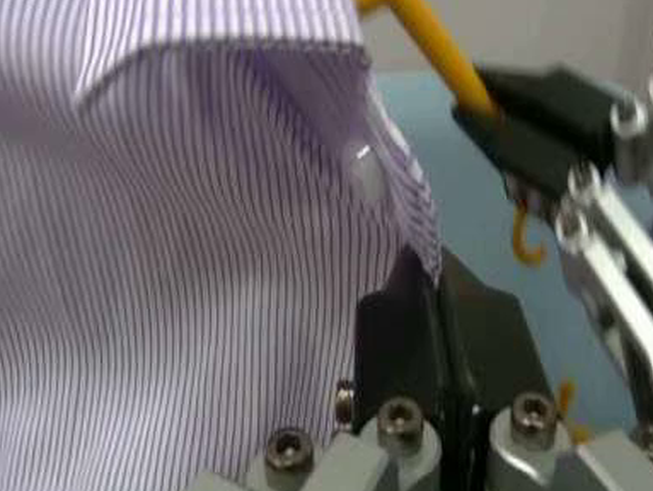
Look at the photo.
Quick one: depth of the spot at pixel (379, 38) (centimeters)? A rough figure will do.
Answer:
Looks like 72 cm.
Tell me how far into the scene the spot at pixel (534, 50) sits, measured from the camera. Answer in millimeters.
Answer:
The camera is 779 mm from the spot at pixel (534, 50).
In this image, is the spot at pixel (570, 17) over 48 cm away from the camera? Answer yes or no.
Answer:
Yes.
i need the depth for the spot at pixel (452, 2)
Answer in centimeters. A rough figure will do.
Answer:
74 cm.
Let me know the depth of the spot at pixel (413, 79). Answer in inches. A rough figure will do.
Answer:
Roughly 27 in.
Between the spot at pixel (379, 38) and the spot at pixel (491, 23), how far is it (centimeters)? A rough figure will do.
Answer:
16 cm
